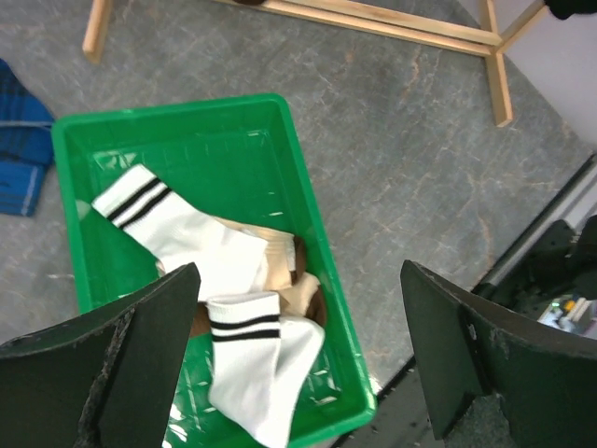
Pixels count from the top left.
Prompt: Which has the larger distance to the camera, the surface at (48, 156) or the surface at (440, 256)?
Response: the surface at (440, 256)

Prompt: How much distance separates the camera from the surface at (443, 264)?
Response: roughly 49.6 centimetres

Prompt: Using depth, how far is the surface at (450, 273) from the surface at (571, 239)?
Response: roughly 21.7 centimetres

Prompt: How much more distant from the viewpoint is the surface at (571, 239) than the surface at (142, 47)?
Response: roughly 7.3 centimetres

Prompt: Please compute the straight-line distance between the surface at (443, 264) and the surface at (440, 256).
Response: roughly 1.2 centimetres

